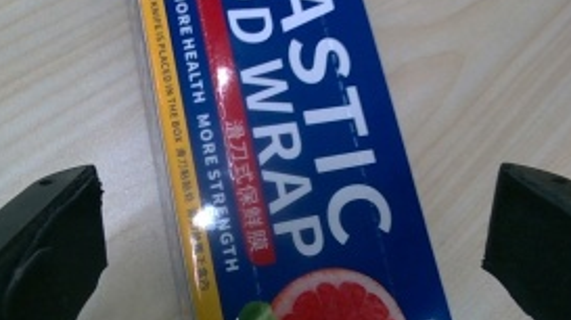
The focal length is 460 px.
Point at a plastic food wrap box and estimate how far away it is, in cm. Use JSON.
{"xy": [323, 318], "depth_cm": 8.5}
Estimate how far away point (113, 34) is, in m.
0.146
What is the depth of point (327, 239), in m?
0.088
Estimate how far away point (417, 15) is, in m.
0.170
